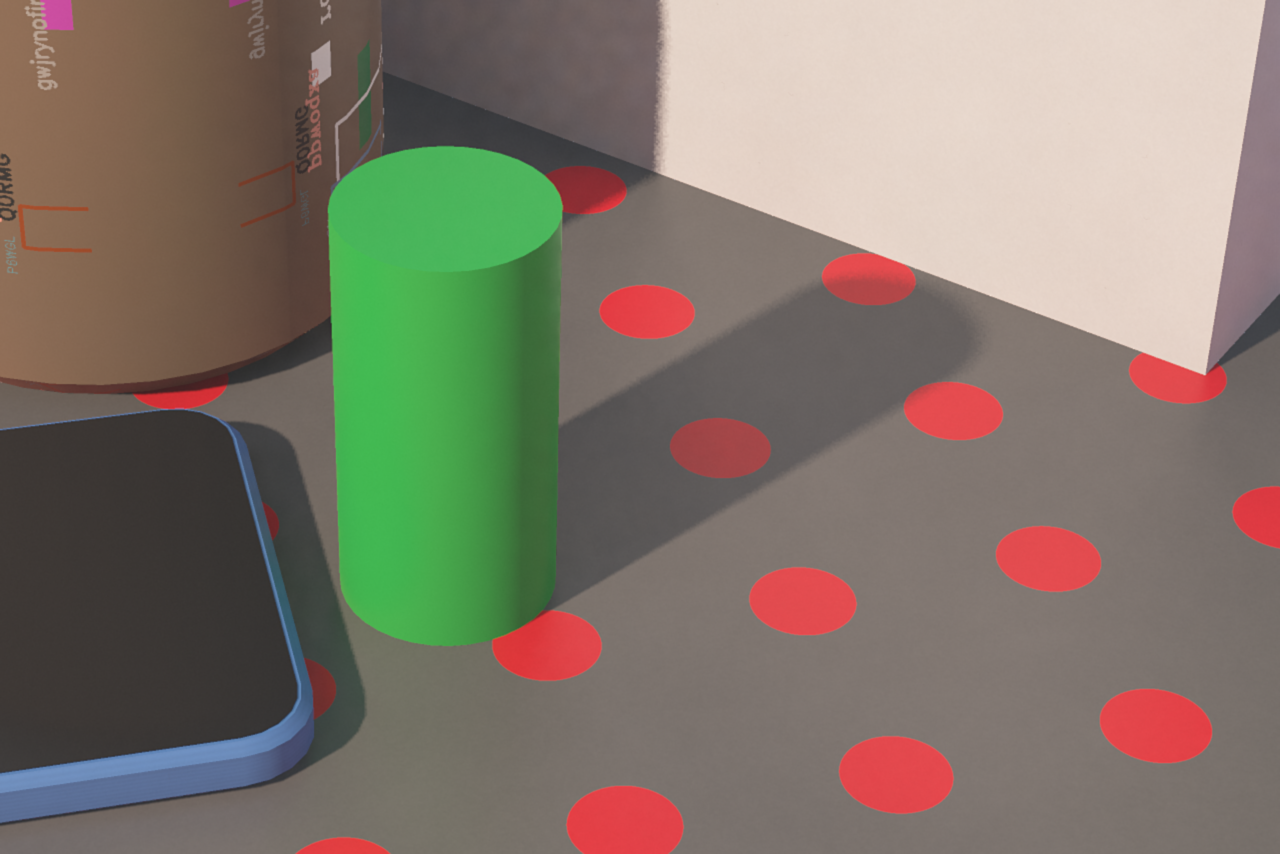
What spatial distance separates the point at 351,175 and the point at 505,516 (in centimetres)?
5.0

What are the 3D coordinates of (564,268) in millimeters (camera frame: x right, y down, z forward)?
(-12, -26, 528)

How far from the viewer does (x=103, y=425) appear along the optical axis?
1.562 feet

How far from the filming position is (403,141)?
558 millimetres

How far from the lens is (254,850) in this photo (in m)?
0.417

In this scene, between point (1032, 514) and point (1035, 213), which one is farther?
point (1035, 213)

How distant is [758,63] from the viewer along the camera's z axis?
529 millimetres

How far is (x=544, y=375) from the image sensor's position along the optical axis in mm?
434

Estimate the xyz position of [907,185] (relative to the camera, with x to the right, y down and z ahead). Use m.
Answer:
(0.043, -0.039, 0.524)

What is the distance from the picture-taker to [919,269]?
0.531 m

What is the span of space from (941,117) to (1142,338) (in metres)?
0.047

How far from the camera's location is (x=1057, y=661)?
0.452 m

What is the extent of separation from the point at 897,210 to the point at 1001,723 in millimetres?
114

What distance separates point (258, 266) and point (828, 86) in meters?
0.099

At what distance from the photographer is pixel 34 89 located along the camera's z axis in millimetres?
458

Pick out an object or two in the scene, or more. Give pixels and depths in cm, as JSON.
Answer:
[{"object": "cylinder", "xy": [446, 391], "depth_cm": 42.6}]

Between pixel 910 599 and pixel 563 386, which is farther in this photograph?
pixel 563 386
